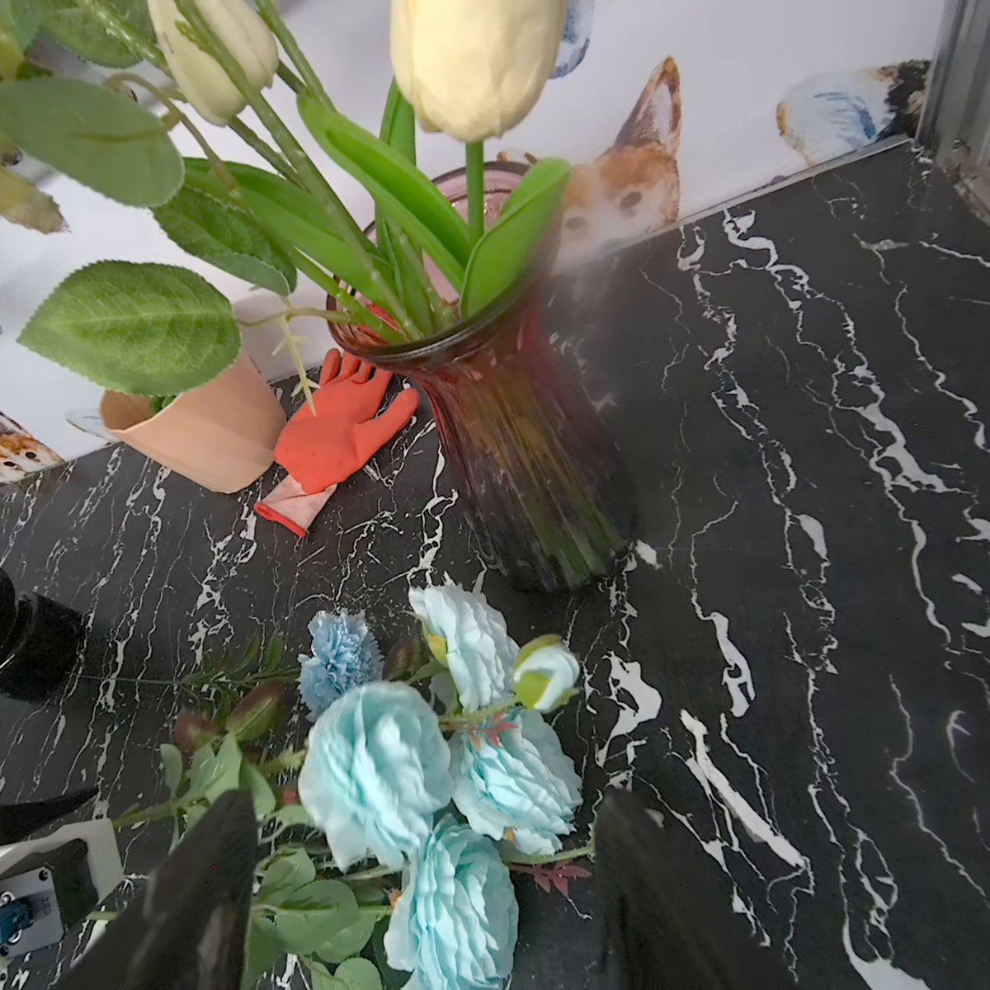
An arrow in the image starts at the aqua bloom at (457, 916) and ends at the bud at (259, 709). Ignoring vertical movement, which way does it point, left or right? left
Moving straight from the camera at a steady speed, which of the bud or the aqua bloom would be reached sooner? the aqua bloom
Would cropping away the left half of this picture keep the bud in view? no
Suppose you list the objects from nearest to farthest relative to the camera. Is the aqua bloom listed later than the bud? no
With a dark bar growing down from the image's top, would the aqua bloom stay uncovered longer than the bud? yes
